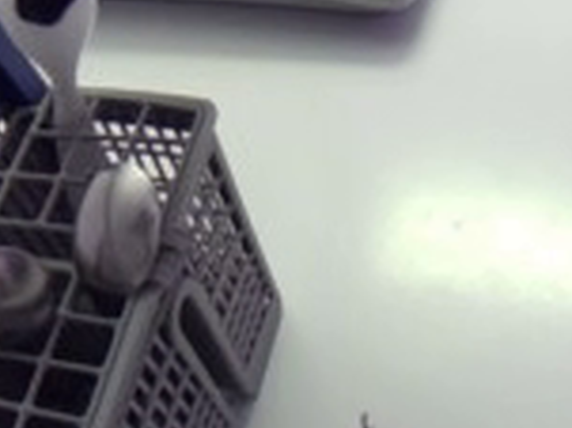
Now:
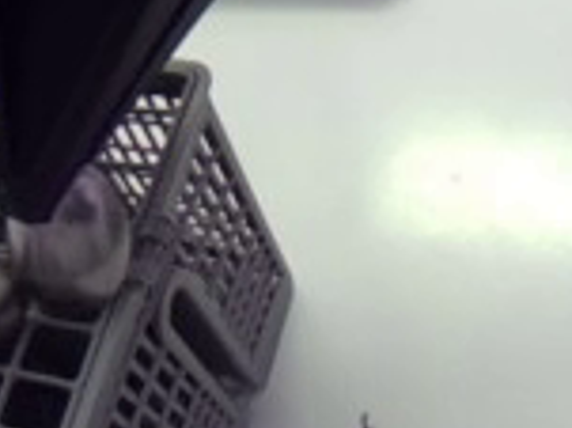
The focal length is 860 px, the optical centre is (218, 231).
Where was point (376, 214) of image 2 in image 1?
[383, 253]
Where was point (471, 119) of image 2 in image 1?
[473, 170]
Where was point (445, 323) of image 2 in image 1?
[441, 354]
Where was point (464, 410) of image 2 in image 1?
out of view
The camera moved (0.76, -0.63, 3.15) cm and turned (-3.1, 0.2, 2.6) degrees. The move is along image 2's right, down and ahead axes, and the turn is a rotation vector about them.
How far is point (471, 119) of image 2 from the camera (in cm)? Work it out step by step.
Match in image 1: (473, 170)
Lens distortion: too large to triangulate
Depth by eye ≈ 33.9 cm
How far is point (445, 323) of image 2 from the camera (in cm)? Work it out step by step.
Match in image 1: (441, 354)
Lens distortion: too large to triangulate
Depth by eye ≈ 30.0 cm
